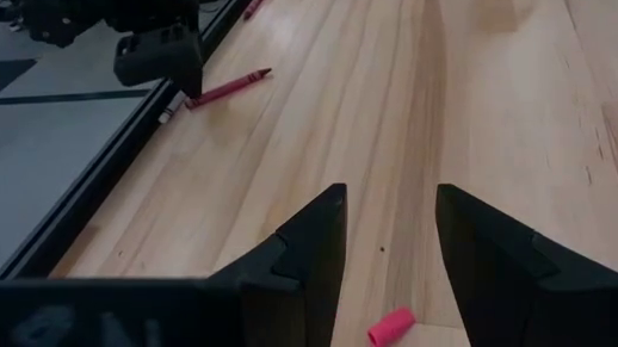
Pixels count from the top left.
Which is the closer one to the gripper tips, the pink stub or the pink-red crayon located at (235, 85)? -> The pink stub.
